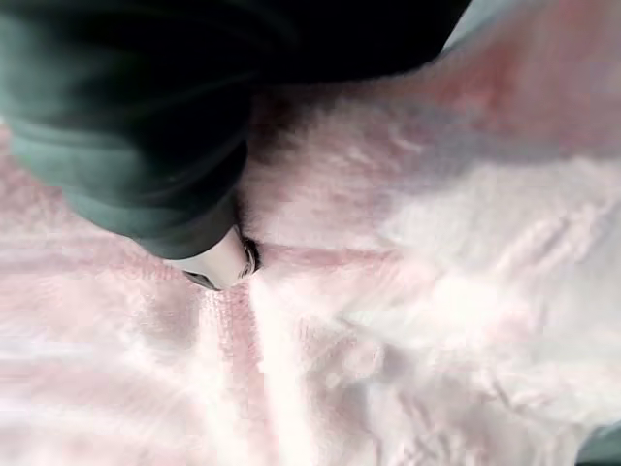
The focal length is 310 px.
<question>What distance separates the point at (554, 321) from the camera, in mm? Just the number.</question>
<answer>117</answer>
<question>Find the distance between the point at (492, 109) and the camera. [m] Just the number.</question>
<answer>0.091</answer>
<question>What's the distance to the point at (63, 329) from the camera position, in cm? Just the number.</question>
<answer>11.3</answer>
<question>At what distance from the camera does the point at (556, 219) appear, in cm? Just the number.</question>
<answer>10.3</answer>
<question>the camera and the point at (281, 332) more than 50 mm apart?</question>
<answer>yes</answer>
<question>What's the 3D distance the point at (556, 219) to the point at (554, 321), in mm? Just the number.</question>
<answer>42</answer>
